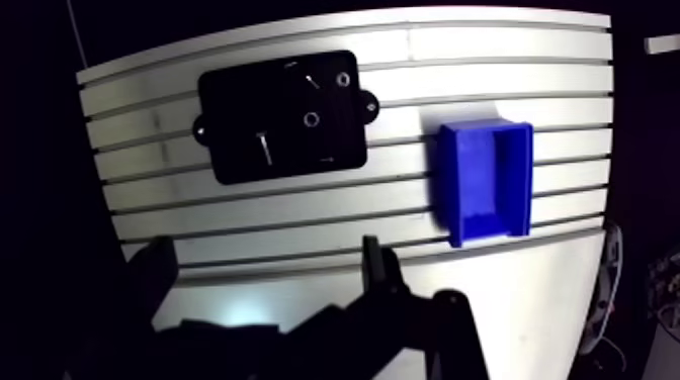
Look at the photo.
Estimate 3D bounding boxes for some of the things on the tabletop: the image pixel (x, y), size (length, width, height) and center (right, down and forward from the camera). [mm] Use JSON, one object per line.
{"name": "blue plastic bin", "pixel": [484, 177], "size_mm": [165, 113, 72], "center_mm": [186, -13, 478]}

